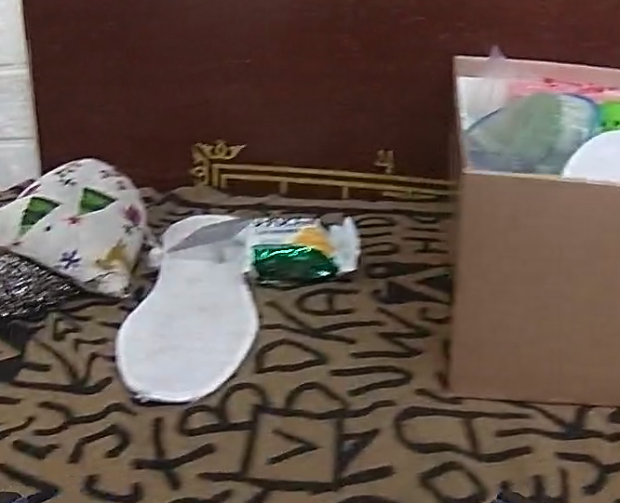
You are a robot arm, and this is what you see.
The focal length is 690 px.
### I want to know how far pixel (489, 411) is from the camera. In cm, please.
Roughly 31.6 cm from the viewpoint.

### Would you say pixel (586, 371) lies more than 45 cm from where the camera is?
no

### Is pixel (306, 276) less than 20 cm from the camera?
no

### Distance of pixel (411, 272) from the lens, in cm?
About 43.9 cm.

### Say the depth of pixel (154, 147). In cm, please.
It's roughly 59.0 cm from the lens.

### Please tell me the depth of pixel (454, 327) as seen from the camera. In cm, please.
Depth: 31.2 cm.

